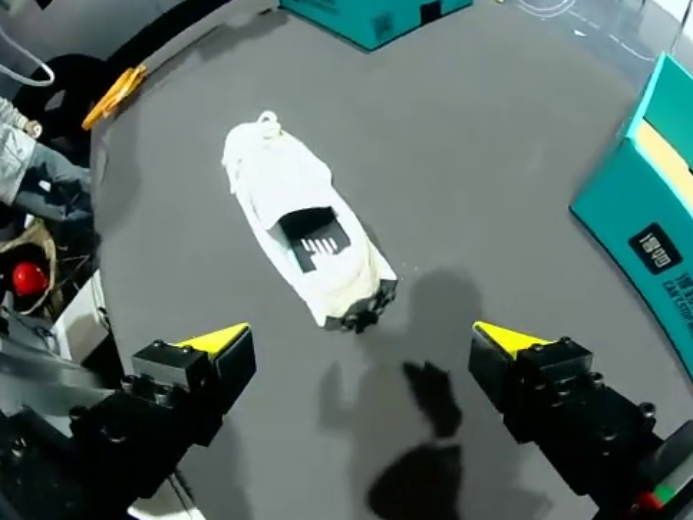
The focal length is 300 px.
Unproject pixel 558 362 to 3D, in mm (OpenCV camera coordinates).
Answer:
(58, 31, 67)

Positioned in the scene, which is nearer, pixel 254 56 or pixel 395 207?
pixel 395 207

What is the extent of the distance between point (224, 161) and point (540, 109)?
44.3 centimetres

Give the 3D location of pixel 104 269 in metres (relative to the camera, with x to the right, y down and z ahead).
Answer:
(-0.423, 0.032, 0.408)

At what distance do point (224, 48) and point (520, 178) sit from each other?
0.663m

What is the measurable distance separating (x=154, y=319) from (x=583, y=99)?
0.731m

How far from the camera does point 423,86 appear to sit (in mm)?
384

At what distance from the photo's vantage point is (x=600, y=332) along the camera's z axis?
246 mm

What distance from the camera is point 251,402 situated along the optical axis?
30.5 cm

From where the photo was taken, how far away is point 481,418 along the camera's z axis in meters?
0.255

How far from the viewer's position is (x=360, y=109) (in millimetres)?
392

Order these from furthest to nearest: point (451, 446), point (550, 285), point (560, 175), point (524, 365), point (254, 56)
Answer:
point (254, 56)
point (560, 175)
point (550, 285)
point (451, 446)
point (524, 365)

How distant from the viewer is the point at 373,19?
37.0cm

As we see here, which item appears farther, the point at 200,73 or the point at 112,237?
the point at 200,73

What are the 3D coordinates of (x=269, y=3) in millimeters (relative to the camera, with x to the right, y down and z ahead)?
(-218, -666, 574)

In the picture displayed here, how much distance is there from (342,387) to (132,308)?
0.329 m

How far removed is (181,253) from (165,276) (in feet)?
0.137

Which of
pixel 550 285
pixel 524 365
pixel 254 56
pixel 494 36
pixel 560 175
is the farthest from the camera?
pixel 254 56

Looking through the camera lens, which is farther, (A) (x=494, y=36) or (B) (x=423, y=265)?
(A) (x=494, y=36)

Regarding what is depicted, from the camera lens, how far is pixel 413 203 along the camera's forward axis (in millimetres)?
337

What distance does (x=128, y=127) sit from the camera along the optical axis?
52.0 centimetres

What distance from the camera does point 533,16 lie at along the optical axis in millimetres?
400

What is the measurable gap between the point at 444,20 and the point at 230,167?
0.487 metres
